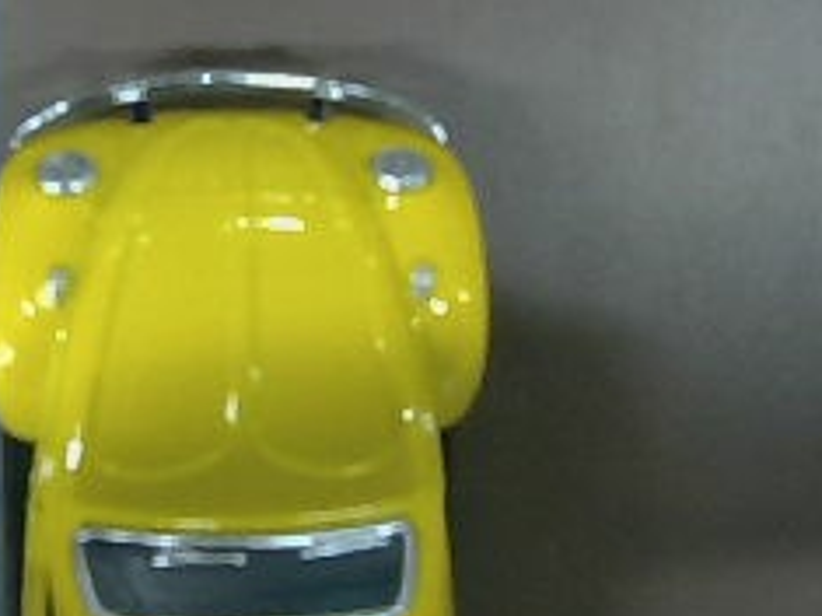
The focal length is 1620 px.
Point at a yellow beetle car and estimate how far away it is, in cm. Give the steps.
Pixel: (239, 320)
Endpoints: (26, 519), (442, 519)
Apparent size = 442 − 26 = 416 px
Real size ≈ 3.7 cm
Distance from the camera = focal length × real size ÷ apparent size = 1620 × 3.7 ÷ 416 = 14.4 cm
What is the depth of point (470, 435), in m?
0.18
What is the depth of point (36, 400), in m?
0.15
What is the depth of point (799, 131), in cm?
17.4
